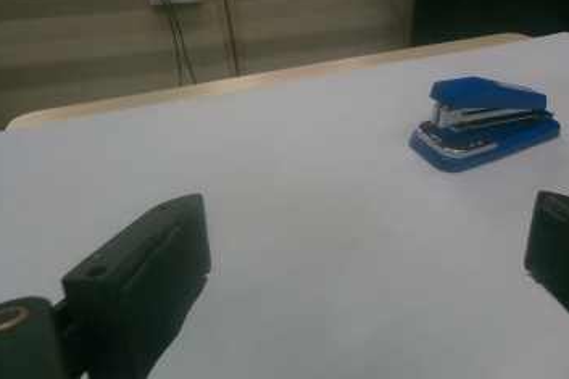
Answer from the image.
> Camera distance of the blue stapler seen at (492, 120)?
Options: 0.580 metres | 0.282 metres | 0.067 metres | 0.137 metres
0.282 metres
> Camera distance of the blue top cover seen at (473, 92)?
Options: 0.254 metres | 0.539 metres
0.254 metres
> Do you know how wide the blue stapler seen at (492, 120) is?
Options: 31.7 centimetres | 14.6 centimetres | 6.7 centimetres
6.7 centimetres
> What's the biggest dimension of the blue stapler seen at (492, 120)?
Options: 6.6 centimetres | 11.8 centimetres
11.8 centimetres
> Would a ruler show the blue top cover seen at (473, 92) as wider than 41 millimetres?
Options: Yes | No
No
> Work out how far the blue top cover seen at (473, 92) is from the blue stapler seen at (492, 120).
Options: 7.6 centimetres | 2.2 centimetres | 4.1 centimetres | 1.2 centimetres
4.1 centimetres
